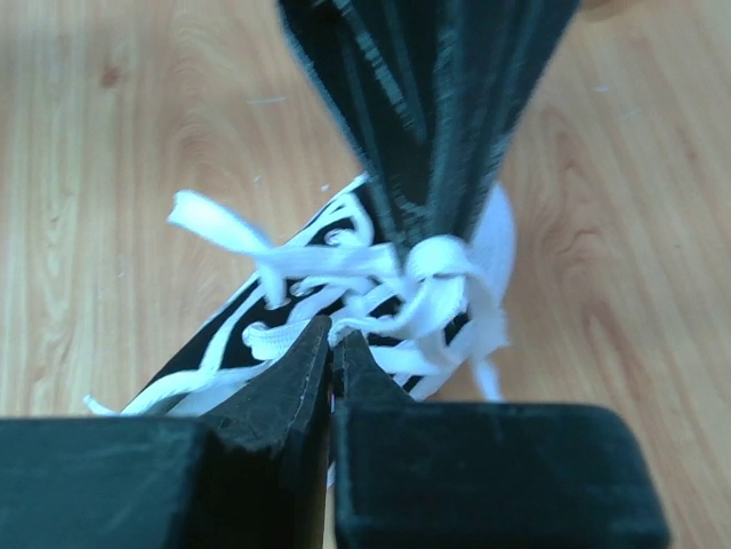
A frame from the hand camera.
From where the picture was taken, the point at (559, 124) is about 11.3in away.
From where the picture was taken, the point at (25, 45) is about 12.5in away.
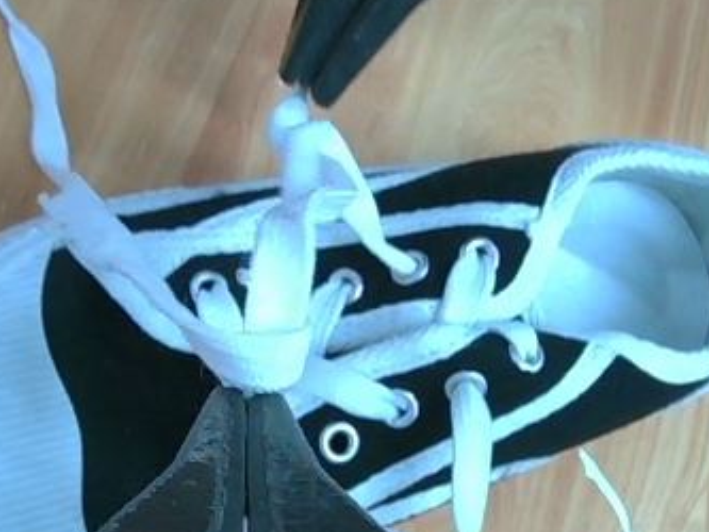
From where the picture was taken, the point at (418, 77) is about 11.8in away.
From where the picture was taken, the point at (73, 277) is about 7.5in away.
